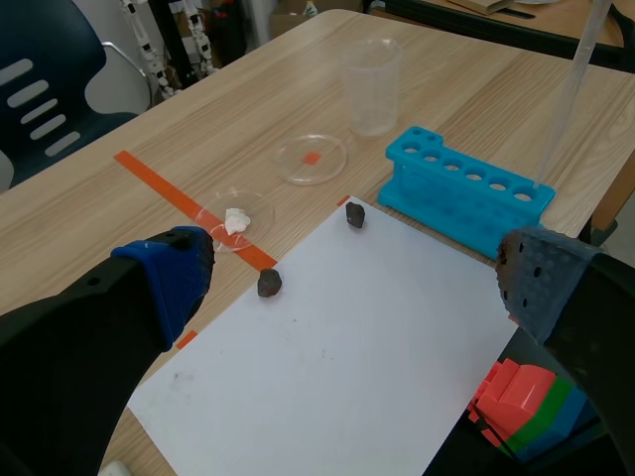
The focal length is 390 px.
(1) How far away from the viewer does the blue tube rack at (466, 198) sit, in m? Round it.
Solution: 0.36 meters
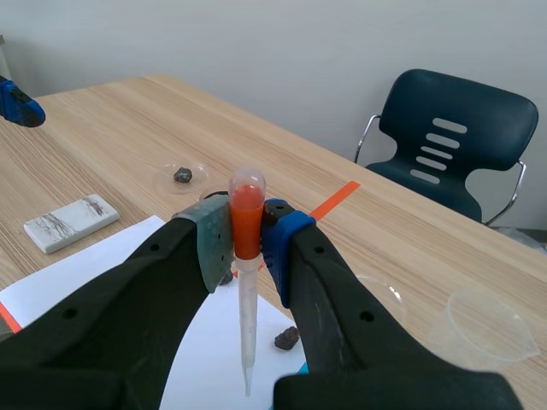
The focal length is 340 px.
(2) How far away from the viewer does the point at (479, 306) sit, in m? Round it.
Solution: 0.34 meters
